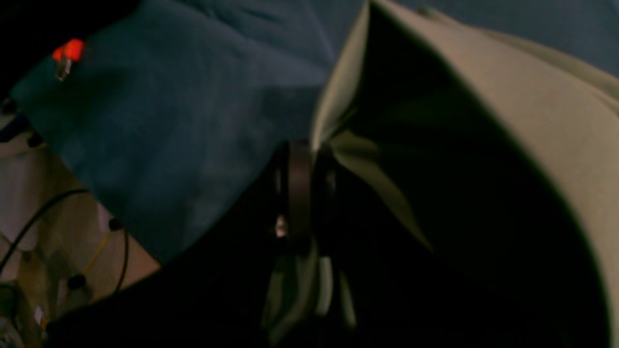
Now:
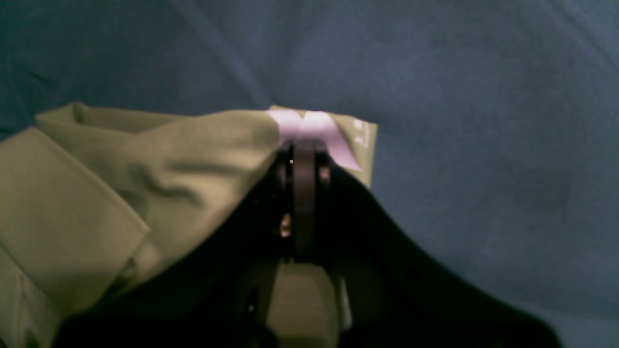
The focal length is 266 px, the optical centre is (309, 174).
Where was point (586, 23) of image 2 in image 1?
out of view
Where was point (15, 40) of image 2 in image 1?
out of view
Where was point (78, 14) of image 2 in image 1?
out of view
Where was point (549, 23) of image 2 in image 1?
out of view
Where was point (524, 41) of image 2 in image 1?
out of view
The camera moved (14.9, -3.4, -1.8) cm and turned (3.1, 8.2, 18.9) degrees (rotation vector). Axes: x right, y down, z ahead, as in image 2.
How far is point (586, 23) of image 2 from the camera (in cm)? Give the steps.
In image 1: out of view, so can't triangulate
Estimated depth ≈ 10.0 cm
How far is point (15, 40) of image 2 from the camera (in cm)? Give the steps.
In image 1: out of view, so can't triangulate
Estimated depth ≈ 17.7 cm
